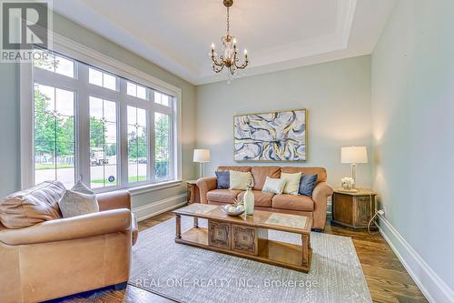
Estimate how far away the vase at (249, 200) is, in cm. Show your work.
Edges: (248, 188), (248, 215)
Physical size ≈ 31.7 cm
Size in pixels = 215 - 188 = 27 px
Focal length ≈ 210 px
Distance = focal length · physical size / size in pixels = 210 · 31.7 / 27 = 246.6 cm
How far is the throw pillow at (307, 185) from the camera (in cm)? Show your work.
Edges: (307, 174), (307, 196)
Physical size ≈ 35.3 cm
Size in pixels = 196 - 174 = 22 px
Distance = focal length · physical size / size in pixels = 210 · 35.3 / 22 = 337.0 cm
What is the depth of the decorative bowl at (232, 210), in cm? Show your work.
Edges: (221, 208), (244, 210)
Physical size ≈ 26.6 cm
Size in pixels = √((244 - 221)² + (210 - 208)²) = 23 px
Distance = focal length · physical size / size in pixels = 210 · 26.6 / 23 = 242.9 cm
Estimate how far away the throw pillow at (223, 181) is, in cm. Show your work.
Edges: (222, 170), (222, 189)
Physical size ≈ 35.5 cm
Size in pixels = 189 - 170 = 19 px
Distance = focal length · physical size / size in pixels = 210 · 35.5 / 19 = 392.4 cm
